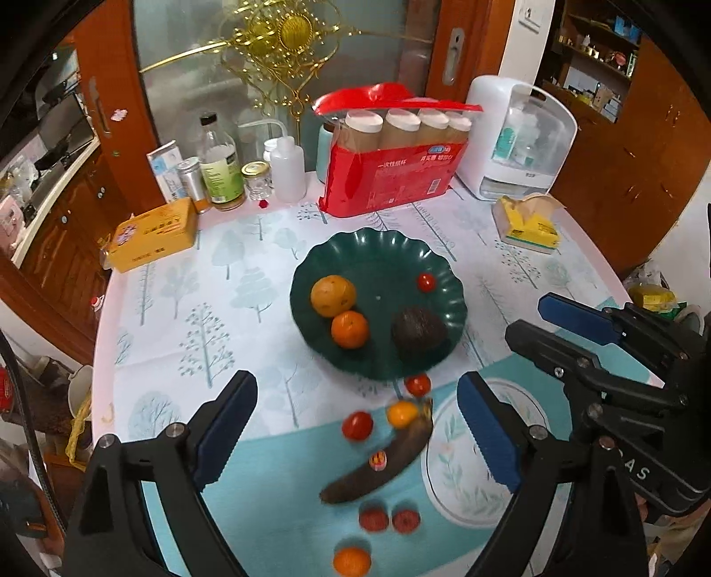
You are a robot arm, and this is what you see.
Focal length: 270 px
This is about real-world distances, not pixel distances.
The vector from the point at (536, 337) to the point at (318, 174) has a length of 532 millimetres.
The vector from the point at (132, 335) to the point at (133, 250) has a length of 156 millimetres.
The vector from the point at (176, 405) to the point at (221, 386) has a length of 73 millimetres.
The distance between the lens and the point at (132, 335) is 320 millimetres.
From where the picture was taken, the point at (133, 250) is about 364 millimetres away.
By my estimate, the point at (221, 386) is 300 millimetres from the camera.
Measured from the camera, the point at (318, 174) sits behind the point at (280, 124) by 159 millimetres.
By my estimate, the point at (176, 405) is 277 millimetres from the camera.
